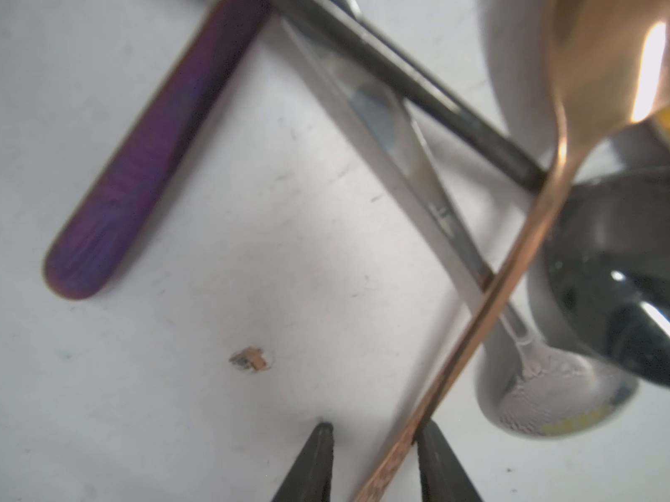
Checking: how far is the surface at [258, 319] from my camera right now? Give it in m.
0.079 metres
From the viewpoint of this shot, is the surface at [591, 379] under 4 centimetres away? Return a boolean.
false
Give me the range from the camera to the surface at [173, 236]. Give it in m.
0.072 metres
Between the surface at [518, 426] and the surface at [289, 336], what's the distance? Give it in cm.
7.5 centimetres
